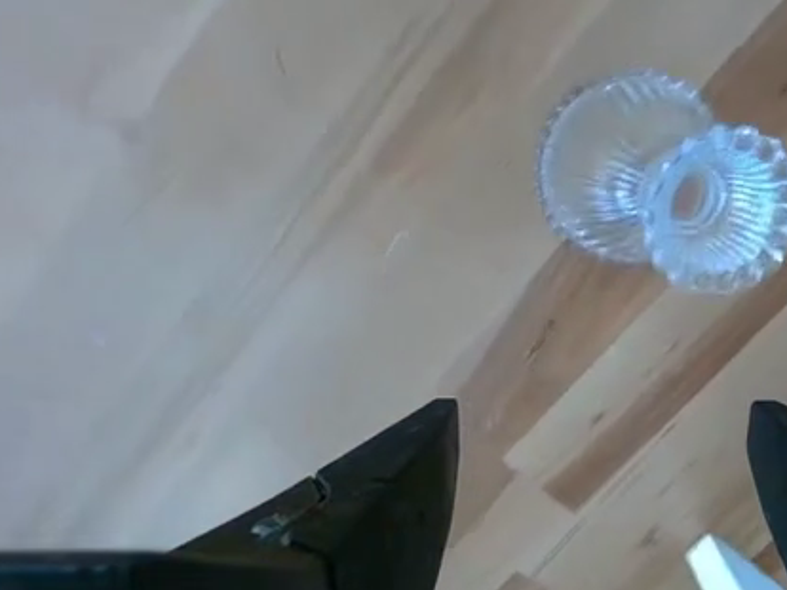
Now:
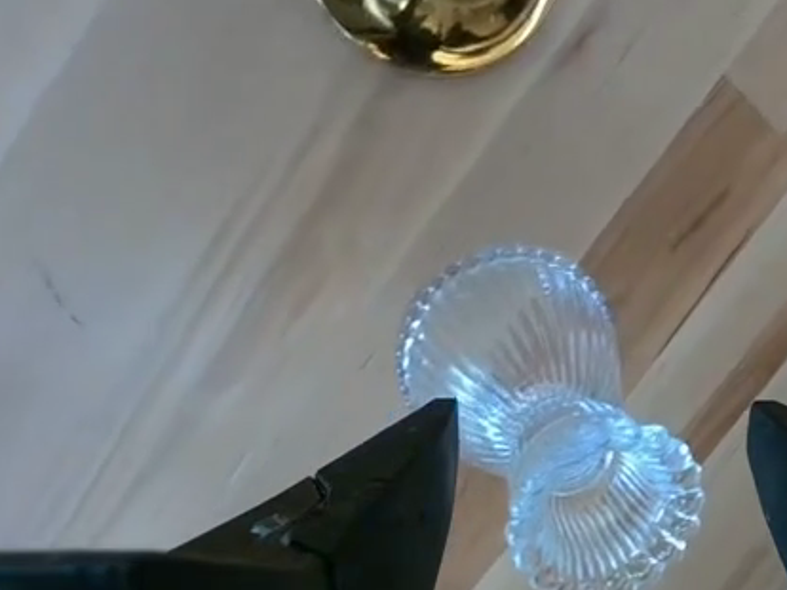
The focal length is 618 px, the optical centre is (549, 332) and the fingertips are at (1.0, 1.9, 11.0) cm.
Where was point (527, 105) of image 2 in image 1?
out of view
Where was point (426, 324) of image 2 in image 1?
[556, 142]
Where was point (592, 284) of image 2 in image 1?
[707, 114]
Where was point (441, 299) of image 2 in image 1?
[566, 119]
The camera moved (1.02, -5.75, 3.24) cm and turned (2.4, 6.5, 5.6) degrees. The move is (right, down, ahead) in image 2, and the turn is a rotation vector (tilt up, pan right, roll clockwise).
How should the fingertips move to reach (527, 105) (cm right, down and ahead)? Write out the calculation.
In image 1: out of view, so can't triangulate
Depth by eye ≈ 17.6 cm
Right of the camera = (x − centre x) × depth ÷ focal length = (527 − 549) × 17.6 ÷ 618 = -0.6 cm
Down from the camera = (y − centre y) × depth ÷ focal length = (105 − 332) × 17.6 ÷ 618 = -6.5 cm
Offset = (right, down, depth) − fingertips = (-0.6, -6.5, 17.6) − (1.0, 1.9, 11.0) = (-1.6, -8.4, 6.6) cm
Between the fingers? no
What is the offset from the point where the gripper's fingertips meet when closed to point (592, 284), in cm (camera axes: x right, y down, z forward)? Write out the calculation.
In image 1: (707, 114)
Lens distortion: small
Corrected for the turn = (707, 114) rotated by (-2.4, -6.5, -5.6) degrees = (613, 136)
Shift in y = 136 − 284 = -148 px
Pixels from centre = 136 − 332 = -196 px
Depth = (focal length × move down − pixels from centre × move ahead) ÷ shift = (618 × (-5.75) − (-196) × 3.24) ÷ (-148) = (-3553.5 − (-635.04)) ÷ (-148) = -2918.46 ÷ (-148) = 19.7 cm
Right of the camera = (x − centre x) × depth ÷ focal length = (592 − 549) × 19.7 ÷ 618 = 1.4 cm
Down from the camera = (y − centre y) × depth ÷ focal length = (284 − 332) × 19.7 ÷ 618 = -1.5 cm
Offset = (right, down, depth) − fingertips = (1.4, -1.5, 19.7) − (1.0, 1.9, 11.0) = (0.4, -3.4, 8.7) cm
Between the fingers? no
